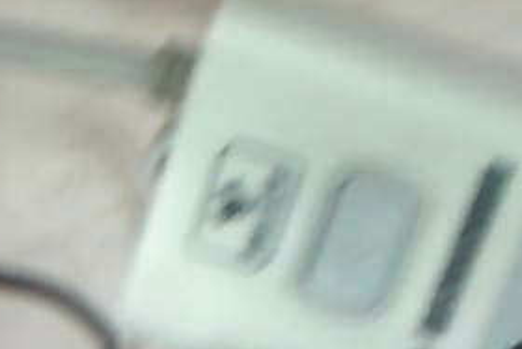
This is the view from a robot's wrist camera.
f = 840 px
Question: The button, length end to end in centimeters? Round it. Return JSON.
Answer: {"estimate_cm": 2}

Question: How far is the button from me, looking through this camera in centimeters? Round it. Return JSON.
Answer: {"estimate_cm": 13}

Question: How far away does the power strip sit from the point where this was shot in centimeters? Round it. Return JSON.
Answer: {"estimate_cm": 13}

Question: Would a 3 centimeters slot accommodate the button widthwise? Return JSON.
Answer: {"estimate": true}

